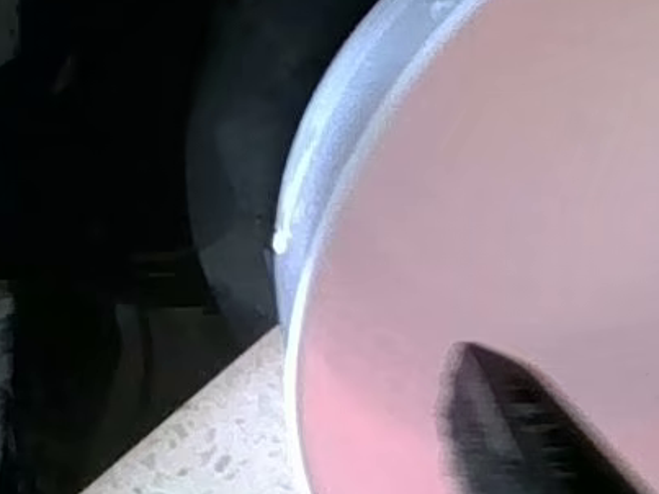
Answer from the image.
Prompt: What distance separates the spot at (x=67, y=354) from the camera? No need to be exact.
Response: About 18 cm

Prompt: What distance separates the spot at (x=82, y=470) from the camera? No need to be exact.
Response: About 18 cm

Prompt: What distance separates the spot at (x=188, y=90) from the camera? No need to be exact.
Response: About 17 cm

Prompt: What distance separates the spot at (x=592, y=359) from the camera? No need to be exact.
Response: About 18 cm

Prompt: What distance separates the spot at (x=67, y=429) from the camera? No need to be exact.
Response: About 18 cm

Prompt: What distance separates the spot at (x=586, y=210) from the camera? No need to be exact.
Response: About 18 cm

